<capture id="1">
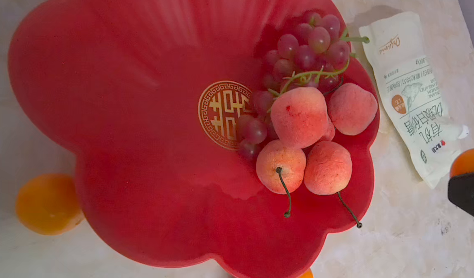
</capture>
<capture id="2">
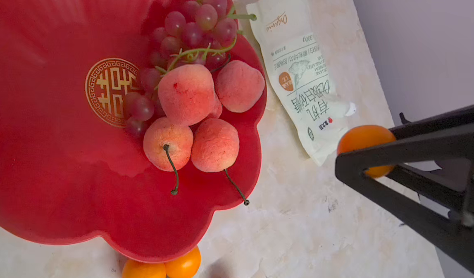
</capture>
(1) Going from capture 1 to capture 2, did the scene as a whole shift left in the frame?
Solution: yes
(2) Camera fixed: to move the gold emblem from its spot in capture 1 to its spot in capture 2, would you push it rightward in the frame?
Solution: no
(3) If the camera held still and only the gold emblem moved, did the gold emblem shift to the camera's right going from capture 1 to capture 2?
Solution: no
